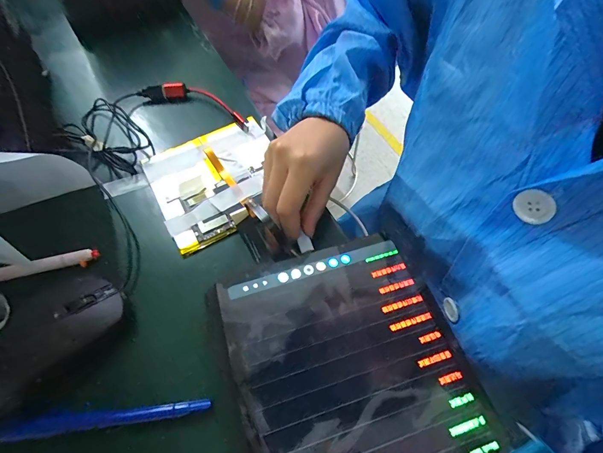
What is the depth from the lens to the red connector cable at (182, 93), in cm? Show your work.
Edge pixels: (161, 85), (245, 119)
Physical size across the view ≈ 10.4 cm
Apparent size = √((245 − 161)² + (119 − 85)²) = 91 px
Focal length ≈ 340 px
Distance from the camera = focal length × physical size / apparent size = 340 × 10.4 / 91 = 38.9 cm
